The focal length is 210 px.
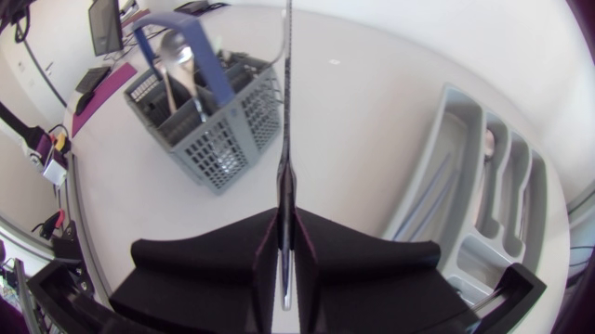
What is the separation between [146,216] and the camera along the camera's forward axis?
0.868ft

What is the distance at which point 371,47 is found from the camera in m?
0.450

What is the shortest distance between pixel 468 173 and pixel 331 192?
0.665 ft

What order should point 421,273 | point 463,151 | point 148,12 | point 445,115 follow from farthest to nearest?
point 148,12, point 445,115, point 463,151, point 421,273

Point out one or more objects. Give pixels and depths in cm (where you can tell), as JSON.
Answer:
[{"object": "knife", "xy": [287, 111]}, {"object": "basket", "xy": [214, 121], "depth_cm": 19.5}, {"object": "organizer", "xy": [483, 176]}]

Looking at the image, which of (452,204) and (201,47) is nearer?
(201,47)

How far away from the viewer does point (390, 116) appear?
1.051 feet

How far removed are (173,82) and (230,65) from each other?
94 mm

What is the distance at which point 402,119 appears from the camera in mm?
315

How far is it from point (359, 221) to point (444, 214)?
123mm

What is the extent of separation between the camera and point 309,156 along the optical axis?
294 mm

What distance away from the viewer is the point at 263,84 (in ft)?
0.767

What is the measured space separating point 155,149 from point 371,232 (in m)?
0.377

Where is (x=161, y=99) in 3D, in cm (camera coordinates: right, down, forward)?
(-19.8, -8.8, 27.6)

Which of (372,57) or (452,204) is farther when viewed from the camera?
(372,57)

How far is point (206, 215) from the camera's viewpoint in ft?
0.853

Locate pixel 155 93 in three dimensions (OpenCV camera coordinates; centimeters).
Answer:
(-20.6, -9.8, 26.9)

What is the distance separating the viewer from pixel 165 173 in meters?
0.305
